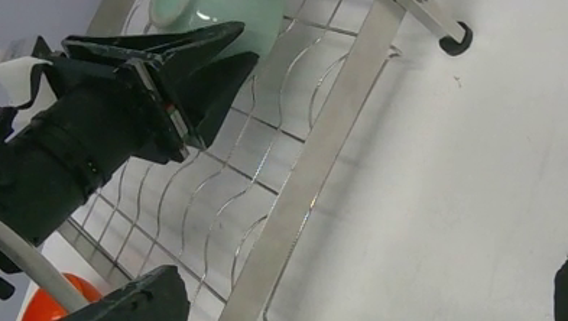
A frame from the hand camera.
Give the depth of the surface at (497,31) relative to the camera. about 413 mm
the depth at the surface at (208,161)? about 555 mm
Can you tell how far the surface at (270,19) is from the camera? about 456 mm
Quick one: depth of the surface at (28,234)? about 368 mm
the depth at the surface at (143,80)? about 388 mm
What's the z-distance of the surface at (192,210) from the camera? about 548 mm
